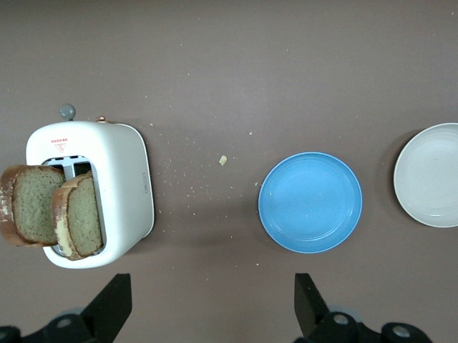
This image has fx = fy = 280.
**Question:** Of the left or right border of the picture, which does the toaster sit away from?
A) left
B) right
**Answer:** B

**Question:** If the image were rotated 180 degrees, which side would the toaster be on, right or left?
A) right
B) left
**Answer:** A

